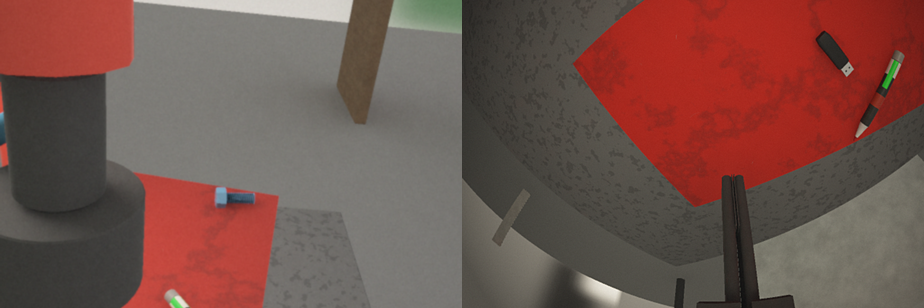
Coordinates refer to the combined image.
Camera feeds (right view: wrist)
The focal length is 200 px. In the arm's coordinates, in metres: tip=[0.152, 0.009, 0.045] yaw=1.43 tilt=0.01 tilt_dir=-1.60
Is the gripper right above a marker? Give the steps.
Marker: at (880, 92)
Where the gripper would land: (725, 117)
Error right in the image: about 0.175 m
Error up in the image: about 0.044 m
Image right, in the arm's axes = (cos(yaw), sin(yaw)) = (cos(1.43), sin(1.43)) = (0.140, 0.990)
Image up, in the arm's axes = (-sin(yaw), cos(yaw)) = (-0.990, 0.140)
Move = error right * image right + error up * image up = 0.175 * (0.140, 0.990) + 0.044 * (-0.990, 0.140) = (-0.019, 0.179) m
Goal = tip + move = (0.152, 0.009) + (-0.019, 0.179) = (0.133, 0.188) m
Distance to move = sqrt((-0.019)^2 + 0.179^2) = 0.180 m
Lined up (within 0.02 m)? 0.180 >= 0.02, so no
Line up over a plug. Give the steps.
Plug: at (834, 52)
Where the gripper would land: (725, 117)
Error right in the image: about 0.101 m
Error up in the image: about 0.076 m
Image right, in the arm's axes = (cos(yaw), sin(yaw)) = (cos(1.43), sin(1.43)) = (0.140, 0.990)
Image up, in the arm's axes = (-sin(yaw), cos(yaw)) = (-0.990, 0.140)
Move = error right * image right + error up * image up = 0.101 * (0.140, 0.990) + 0.076 * (-0.990, 0.140) = (-0.061, 0.111) m
Goal = tip + move = (0.152, 0.009) + (-0.061, 0.111) = (0.091, 0.120) m
Distance to move = sqrt((-0.061)^2 + 0.111^2) = 0.127 m
Lined up to begin with (within 0.02 m)? 0.127 >= 0.02, so no
